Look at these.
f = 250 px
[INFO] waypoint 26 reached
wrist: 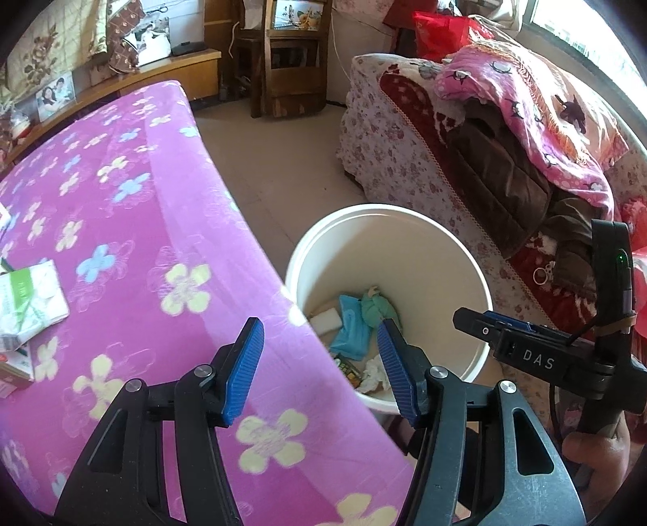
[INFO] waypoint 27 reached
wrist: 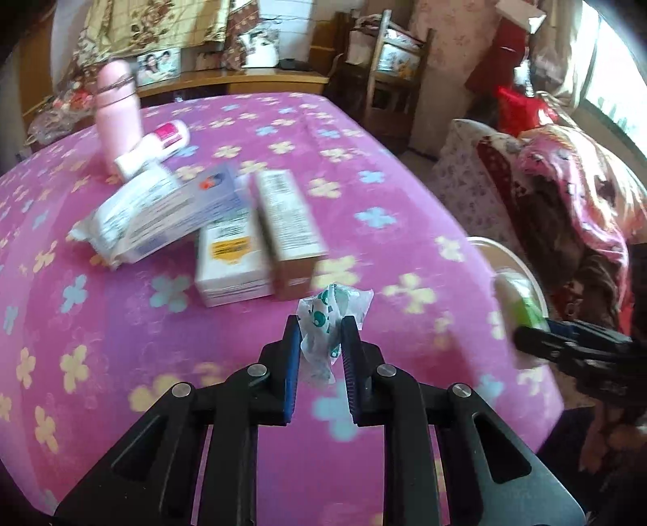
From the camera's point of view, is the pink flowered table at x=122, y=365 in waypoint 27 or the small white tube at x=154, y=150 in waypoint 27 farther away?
The small white tube.

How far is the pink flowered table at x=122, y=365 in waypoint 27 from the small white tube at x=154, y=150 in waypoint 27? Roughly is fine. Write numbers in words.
Twenty-seven centimetres.

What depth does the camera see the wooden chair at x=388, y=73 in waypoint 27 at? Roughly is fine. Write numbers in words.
One hundred seven centimetres.

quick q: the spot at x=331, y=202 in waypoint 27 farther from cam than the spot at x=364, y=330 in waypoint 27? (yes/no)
Yes.

